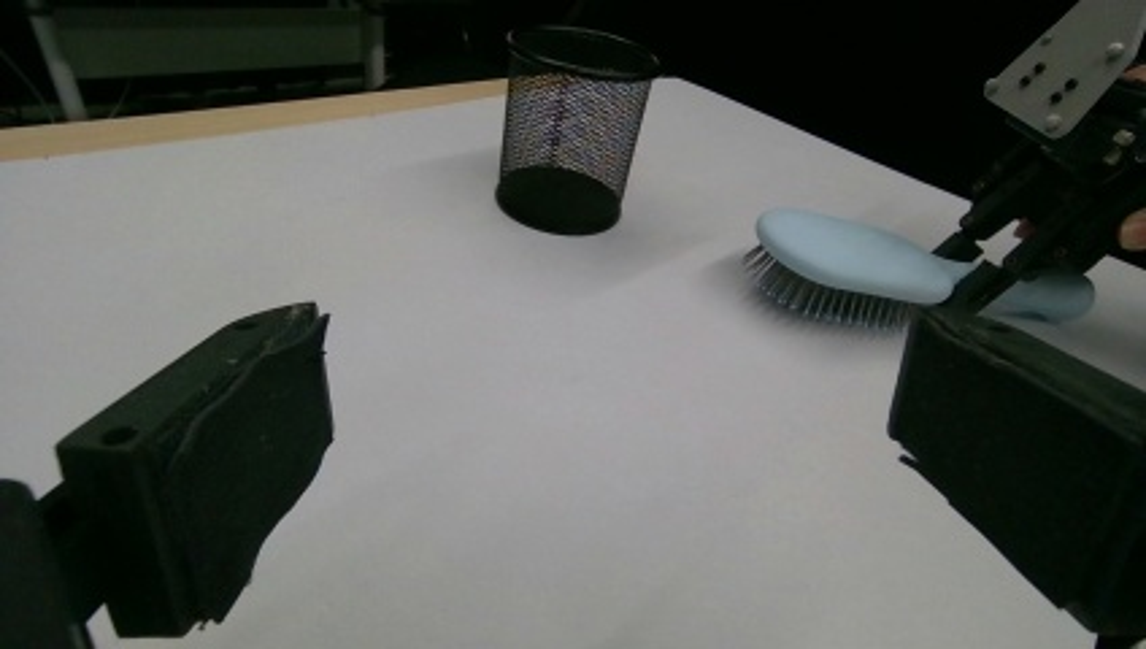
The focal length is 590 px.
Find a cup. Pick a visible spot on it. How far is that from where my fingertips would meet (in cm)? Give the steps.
Where the fingertips would meet: pixel (625, 335), depth ≈ 11.2 cm
Cup: pixel (582, 74), depth ≈ 29.7 cm
Ahead = object depth - fingertip depth = 29.7 - 11.2 = 18.5 cm
Right of the fingertips ≈ -0.5 cm
Down from the fingertips ≈ -12.9 cm
Straight-line distance = sqrt(ahead^2 + right^2 + down^2) = sqrt(18.5^2 + (-0.5)^2 + (-12.9)^2) = 22.6 cm
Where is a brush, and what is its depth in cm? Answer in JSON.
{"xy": [836, 271], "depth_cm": 30.3}
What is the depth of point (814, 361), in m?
0.31
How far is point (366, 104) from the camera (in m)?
0.51
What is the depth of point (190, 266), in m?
0.28
